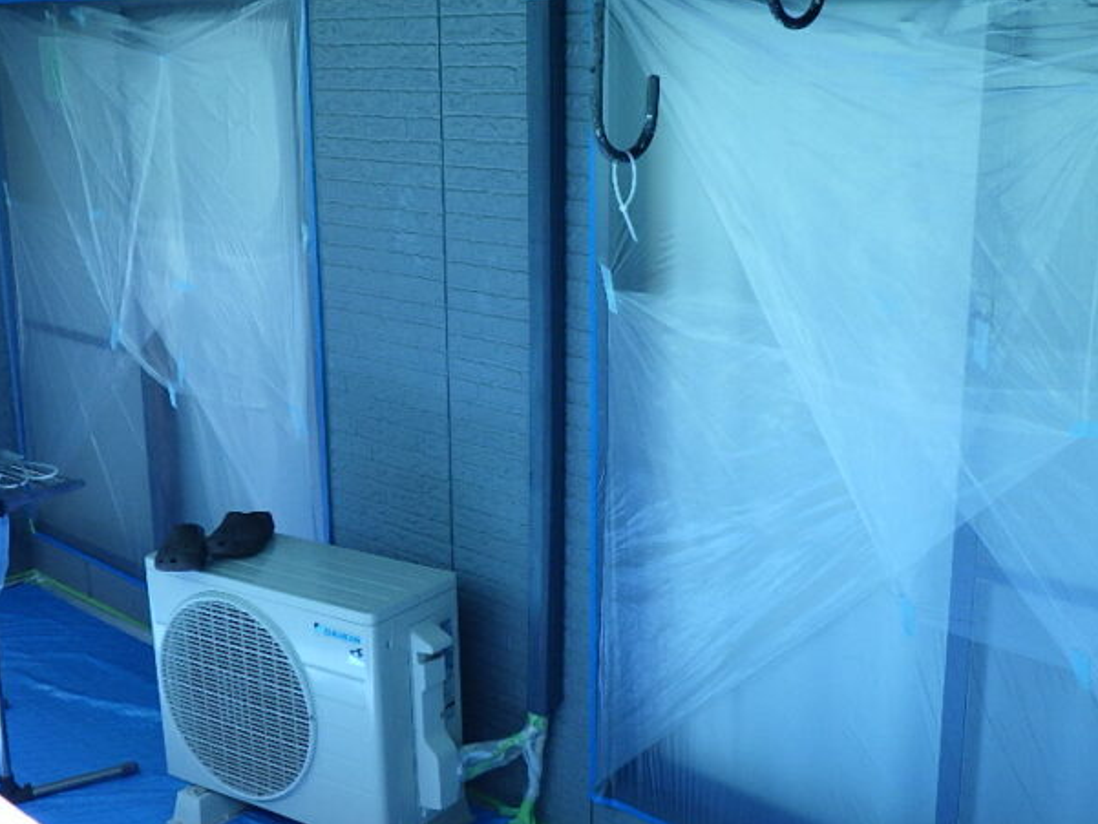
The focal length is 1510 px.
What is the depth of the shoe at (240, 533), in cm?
352.1
